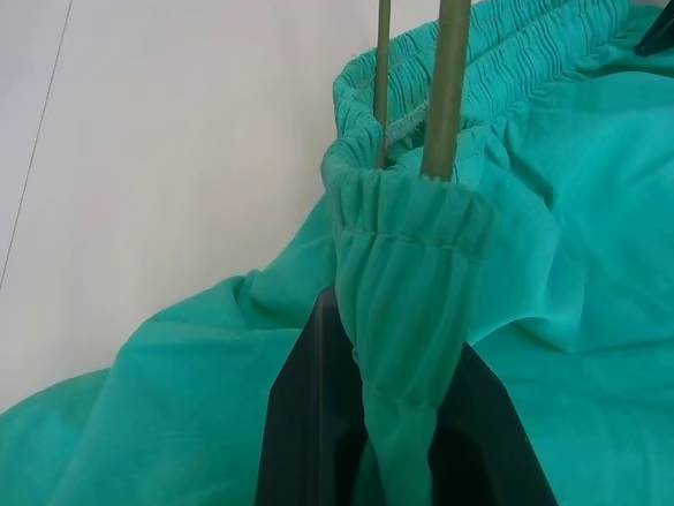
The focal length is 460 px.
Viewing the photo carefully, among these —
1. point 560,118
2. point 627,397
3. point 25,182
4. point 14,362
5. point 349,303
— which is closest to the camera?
point 349,303

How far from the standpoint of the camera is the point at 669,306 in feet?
0.38

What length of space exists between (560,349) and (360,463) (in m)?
0.07

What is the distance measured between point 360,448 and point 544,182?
10.0 centimetres

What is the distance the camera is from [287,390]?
0.204 ft

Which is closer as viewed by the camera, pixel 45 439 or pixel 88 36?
pixel 45 439

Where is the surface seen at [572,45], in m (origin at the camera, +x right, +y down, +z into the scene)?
(0.081, -0.071, 0.154)

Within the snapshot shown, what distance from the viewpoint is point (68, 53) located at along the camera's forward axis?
333 millimetres

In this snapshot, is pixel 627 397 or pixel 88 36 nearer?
pixel 627 397

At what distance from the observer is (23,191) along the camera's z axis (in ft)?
0.88

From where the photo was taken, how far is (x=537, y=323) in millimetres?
112

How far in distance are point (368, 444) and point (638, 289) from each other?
0.318 feet

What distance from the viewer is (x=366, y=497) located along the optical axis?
0.200 ft

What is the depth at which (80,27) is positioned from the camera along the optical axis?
0.35 meters

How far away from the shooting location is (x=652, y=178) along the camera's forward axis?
12.9cm

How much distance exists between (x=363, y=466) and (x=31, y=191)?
0.941 feet

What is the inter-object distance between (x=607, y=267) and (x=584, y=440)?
0.05 meters

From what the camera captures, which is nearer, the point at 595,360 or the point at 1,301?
the point at 595,360

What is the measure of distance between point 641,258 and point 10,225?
0.988 feet

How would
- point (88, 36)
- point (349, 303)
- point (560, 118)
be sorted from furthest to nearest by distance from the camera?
point (88, 36) > point (560, 118) > point (349, 303)

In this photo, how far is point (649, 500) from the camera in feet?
0.32

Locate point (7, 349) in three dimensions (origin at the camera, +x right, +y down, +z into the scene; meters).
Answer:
(-0.164, 0.048, 0.221)

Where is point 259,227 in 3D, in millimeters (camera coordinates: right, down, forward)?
(-38, -12, 225)
